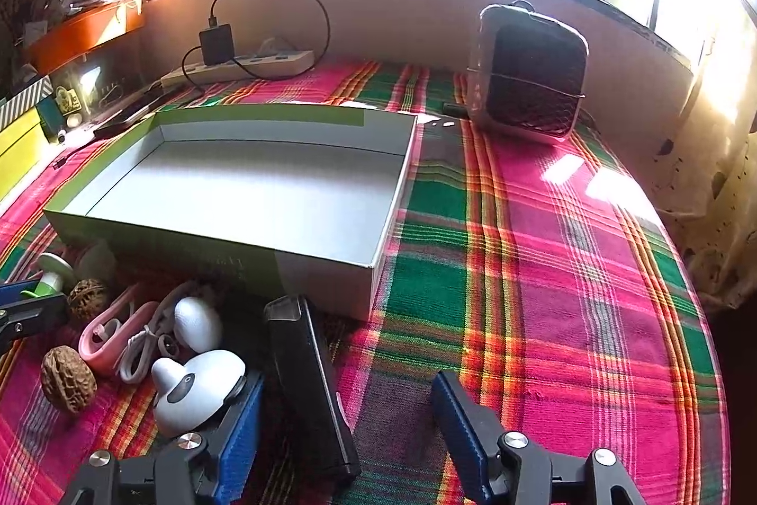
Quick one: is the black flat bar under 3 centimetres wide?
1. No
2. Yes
2. Yes
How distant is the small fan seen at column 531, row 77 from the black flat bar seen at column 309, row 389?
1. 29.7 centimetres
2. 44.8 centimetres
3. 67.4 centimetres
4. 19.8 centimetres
1. 29.7 centimetres
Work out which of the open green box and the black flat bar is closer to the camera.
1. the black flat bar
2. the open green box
1. the black flat bar
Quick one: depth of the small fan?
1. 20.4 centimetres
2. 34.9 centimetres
1. 20.4 centimetres
